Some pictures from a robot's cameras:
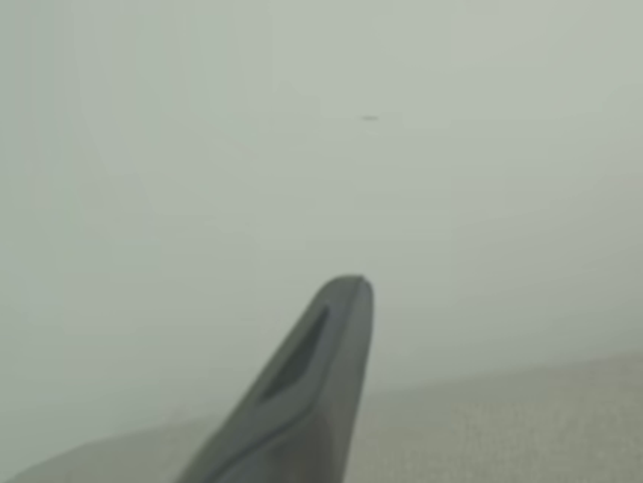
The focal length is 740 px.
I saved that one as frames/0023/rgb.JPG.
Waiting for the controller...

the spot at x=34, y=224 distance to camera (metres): 0.76
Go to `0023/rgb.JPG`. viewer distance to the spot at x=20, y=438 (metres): 0.84
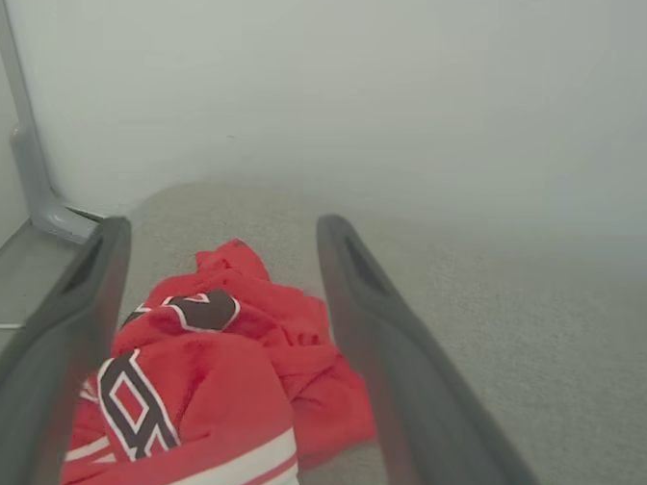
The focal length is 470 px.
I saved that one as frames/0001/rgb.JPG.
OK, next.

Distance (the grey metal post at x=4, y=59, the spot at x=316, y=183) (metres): 0.47
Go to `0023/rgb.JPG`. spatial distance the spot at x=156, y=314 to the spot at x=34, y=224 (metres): 0.13
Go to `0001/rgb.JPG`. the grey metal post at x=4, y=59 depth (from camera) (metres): 0.57
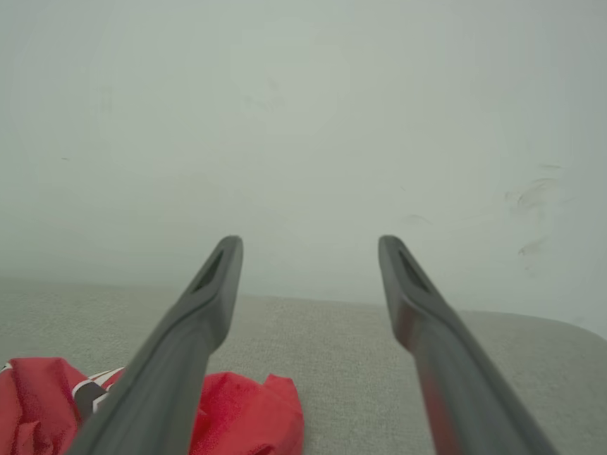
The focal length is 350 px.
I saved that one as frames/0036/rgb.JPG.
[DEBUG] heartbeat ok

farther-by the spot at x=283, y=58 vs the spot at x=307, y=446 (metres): 0.30
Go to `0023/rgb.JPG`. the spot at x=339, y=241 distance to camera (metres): 0.69
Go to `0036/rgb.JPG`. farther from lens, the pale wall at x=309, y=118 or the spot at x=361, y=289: spot at x=361, y=289
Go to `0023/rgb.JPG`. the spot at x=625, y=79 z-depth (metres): 0.59
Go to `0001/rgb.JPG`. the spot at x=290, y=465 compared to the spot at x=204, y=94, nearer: spot at x=290, y=465
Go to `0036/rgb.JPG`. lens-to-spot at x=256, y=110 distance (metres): 0.58
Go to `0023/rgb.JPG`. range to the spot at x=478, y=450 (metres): 0.42
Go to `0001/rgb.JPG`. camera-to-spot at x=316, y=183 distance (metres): 0.64
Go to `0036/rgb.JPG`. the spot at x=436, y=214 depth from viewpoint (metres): 0.60
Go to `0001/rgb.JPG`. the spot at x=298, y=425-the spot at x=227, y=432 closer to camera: spot at x=227, y=432
